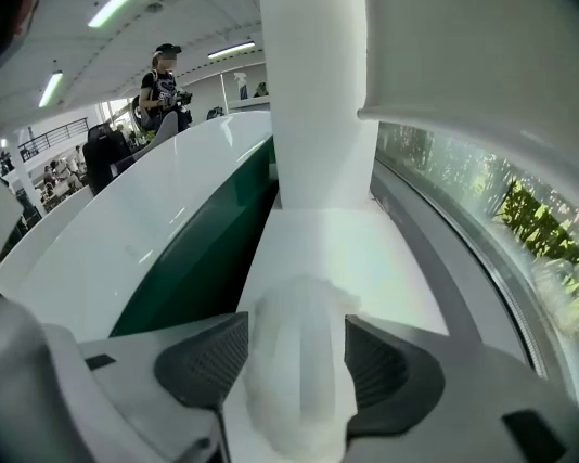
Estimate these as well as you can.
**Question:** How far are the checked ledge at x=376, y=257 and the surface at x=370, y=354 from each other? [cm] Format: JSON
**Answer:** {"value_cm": null}

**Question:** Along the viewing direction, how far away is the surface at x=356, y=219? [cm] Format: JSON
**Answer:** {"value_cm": 30.6}

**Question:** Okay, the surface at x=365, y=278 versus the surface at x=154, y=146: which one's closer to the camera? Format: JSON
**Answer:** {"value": "surface at x=365, y=278"}

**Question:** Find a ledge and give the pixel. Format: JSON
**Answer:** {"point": [393, 277]}

